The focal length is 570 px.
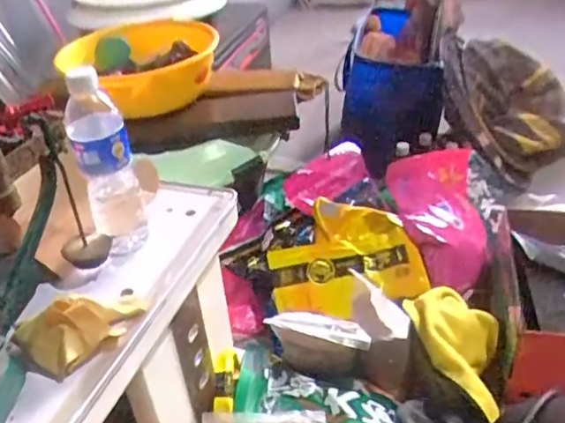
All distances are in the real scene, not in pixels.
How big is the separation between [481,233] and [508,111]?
550mm

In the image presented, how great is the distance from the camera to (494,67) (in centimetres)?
136.8

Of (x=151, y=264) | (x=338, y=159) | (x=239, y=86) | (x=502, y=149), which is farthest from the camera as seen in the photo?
(x=502, y=149)

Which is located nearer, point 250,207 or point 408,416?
point 408,416

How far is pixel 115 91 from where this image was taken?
0.968 meters

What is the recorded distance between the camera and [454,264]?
106.0 cm

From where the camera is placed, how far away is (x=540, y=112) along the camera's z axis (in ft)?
5.060

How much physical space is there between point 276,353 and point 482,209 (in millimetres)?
510

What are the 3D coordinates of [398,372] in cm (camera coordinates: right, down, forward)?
(18.3, 25.4, 90.1)

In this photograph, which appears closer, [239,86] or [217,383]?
[217,383]

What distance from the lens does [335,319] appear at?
0.903 m

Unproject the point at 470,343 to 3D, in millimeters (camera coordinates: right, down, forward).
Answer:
(300, 210, 913)

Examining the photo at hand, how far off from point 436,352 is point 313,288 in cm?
27.2

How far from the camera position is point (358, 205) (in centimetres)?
112.4

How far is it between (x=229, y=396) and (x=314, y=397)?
14.0cm

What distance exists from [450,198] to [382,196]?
0.440 feet

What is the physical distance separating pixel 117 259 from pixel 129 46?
1.745 feet

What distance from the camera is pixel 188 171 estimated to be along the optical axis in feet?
3.148

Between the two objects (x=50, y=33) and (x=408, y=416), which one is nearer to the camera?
(x=408, y=416)

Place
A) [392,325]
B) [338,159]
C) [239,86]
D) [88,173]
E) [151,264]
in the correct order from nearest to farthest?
[88,173]
[151,264]
[392,325]
[239,86]
[338,159]

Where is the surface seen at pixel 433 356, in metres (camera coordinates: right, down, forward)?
(0.225, 0.217, 0.855)

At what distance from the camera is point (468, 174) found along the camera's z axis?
1.176 metres

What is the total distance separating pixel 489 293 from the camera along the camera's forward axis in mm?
1047
